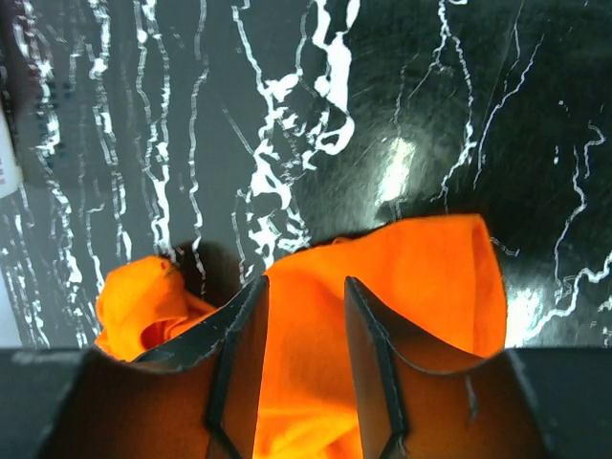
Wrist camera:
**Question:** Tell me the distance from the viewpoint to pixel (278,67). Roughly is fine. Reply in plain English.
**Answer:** I'd say 18 cm.

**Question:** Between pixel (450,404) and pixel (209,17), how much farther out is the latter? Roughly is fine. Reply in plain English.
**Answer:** 15 cm behind.

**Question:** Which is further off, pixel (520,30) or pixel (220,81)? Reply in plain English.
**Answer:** Pixel (220,81) is further away.

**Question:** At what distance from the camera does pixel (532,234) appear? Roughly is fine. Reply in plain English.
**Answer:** The depth is 14 cm.

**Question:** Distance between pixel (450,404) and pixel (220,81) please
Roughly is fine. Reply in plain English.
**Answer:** Close to 20 cm.

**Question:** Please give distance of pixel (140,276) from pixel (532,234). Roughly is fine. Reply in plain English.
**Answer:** 24 cm or so.

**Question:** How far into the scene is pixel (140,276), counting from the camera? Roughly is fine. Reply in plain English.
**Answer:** Its depth is about 26 cm.

